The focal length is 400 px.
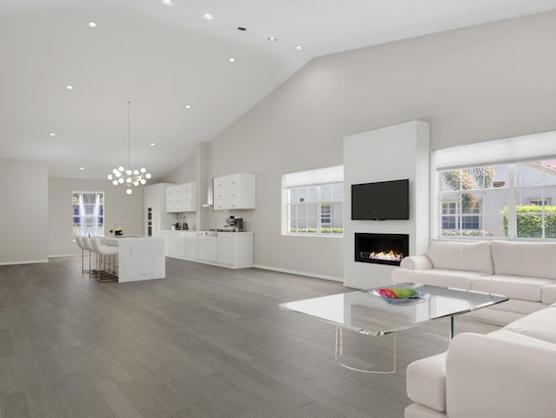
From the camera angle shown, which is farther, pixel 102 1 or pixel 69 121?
pixel 69 121

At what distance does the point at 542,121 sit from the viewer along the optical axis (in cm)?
458

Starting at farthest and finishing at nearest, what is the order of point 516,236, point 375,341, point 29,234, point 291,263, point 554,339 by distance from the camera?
point 29,234, point 291,263, point 516,236, point 375,341, point 554,339

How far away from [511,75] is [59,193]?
1201 centimetres

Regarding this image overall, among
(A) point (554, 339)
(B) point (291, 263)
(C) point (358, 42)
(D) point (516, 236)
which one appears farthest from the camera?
(B) point (291, 263)

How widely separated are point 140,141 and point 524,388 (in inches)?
393

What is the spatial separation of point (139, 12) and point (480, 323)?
19.2 feet

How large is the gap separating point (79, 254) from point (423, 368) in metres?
12.1

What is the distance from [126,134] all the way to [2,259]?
4.38m

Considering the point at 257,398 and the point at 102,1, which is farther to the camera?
the point at 102,1

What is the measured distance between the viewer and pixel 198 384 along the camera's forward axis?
2.65 m

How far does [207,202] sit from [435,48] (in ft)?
21.7

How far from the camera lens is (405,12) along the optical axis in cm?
497

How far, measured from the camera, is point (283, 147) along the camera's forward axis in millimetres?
8126

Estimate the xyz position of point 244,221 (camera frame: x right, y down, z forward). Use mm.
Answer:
(-783, 297, 9260)

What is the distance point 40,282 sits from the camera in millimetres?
6916

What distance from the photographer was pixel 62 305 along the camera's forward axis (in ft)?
16.4

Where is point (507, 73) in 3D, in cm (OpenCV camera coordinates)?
(277, -163, 487)

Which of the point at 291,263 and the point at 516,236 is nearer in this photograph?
the point at 516,236

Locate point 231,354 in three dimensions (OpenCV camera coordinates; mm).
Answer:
(-385, 1191, 3227)

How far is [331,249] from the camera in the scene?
7126 millimetres

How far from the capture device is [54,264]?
31.6ft

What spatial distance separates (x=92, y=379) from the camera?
2716 mm
